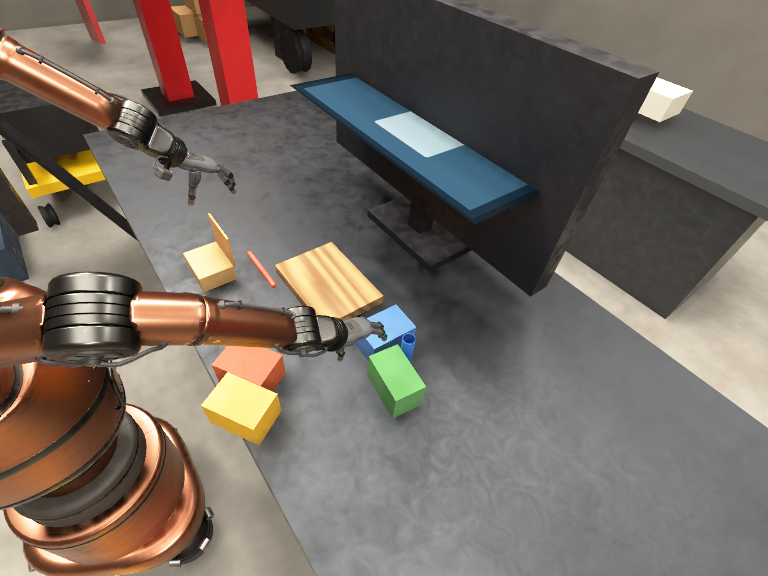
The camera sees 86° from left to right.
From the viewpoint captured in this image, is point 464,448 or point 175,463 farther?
point 175,463

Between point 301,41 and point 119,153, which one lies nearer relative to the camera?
point 119,153

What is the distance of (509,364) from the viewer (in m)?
1.098

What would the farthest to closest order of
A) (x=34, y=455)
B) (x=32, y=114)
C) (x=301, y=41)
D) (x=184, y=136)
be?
(x=301, y=41) → (x=32, y=114) → (x=184, y=136) → (x=34, y=455)

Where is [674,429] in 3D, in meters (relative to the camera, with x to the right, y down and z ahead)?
(0.706, 0.344, 1.004)

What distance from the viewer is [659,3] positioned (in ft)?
11.225

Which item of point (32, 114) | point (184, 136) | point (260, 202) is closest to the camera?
point (260, 202)

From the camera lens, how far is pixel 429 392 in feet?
3.361

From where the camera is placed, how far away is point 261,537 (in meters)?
1.494

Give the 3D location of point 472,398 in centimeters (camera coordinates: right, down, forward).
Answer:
(21.9, 27.3, 102.2)

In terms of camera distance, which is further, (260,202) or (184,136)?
(184,136)

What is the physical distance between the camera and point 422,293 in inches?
49.25

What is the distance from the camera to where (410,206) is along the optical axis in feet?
4.501

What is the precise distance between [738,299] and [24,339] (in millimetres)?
3295

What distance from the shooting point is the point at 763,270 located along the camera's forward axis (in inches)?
107.59

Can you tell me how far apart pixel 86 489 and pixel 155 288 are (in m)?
1.410

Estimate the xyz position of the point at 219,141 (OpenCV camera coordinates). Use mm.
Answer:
(-706, -628, 1772)

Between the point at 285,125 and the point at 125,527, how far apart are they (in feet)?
5.340

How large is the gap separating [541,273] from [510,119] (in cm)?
37.4

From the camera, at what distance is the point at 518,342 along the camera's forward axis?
1.150 m

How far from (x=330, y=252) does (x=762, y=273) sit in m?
3.004

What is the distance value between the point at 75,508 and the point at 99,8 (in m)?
6.238

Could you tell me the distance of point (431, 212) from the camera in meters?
1.287
